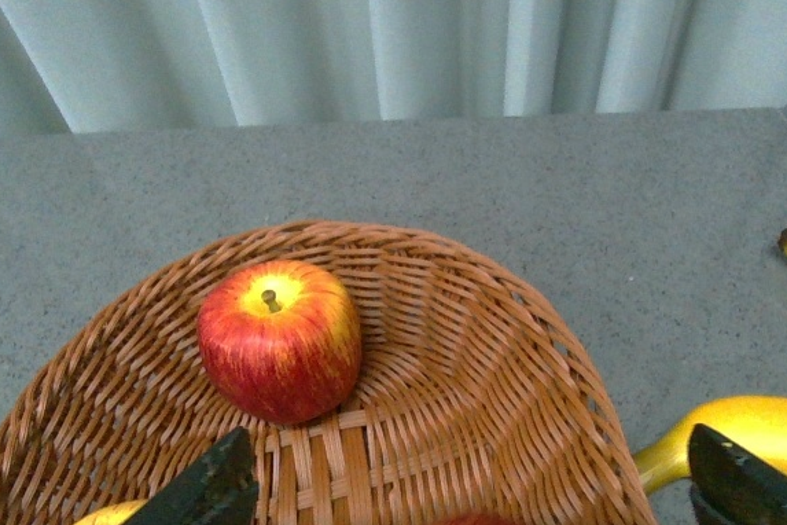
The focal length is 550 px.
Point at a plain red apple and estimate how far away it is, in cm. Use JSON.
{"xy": [278, 325], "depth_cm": 22.2}
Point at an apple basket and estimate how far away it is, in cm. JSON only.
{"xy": [480, 407], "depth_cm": 25.8}
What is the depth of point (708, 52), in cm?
45.8
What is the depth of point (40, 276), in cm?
37.4
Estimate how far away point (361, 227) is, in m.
0.279
